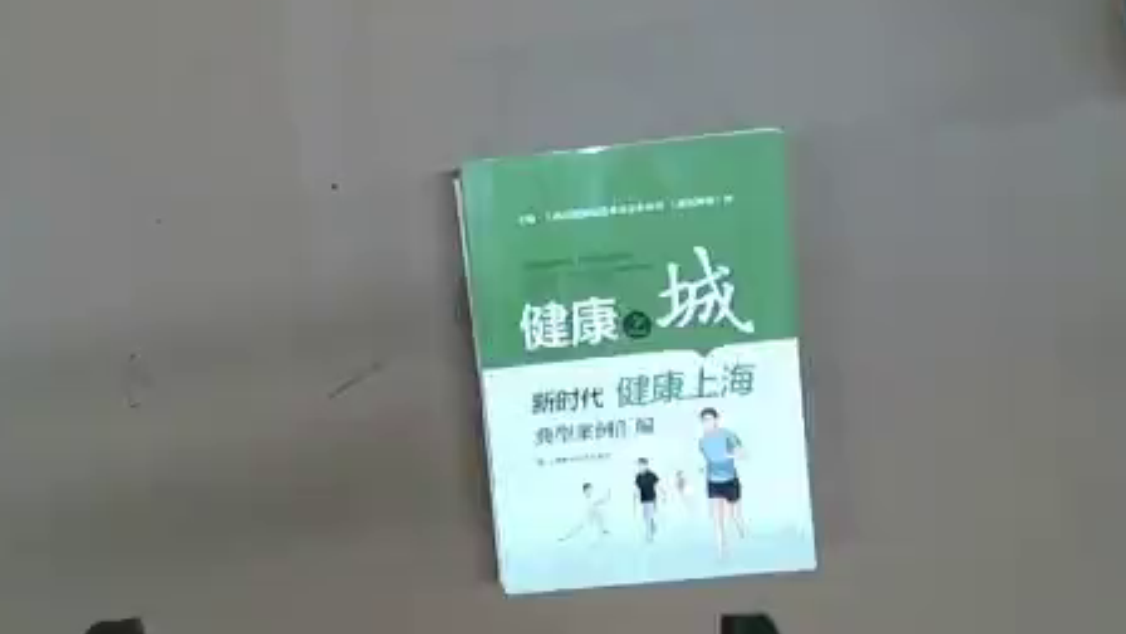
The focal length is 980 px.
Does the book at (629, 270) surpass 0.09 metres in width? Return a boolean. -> true
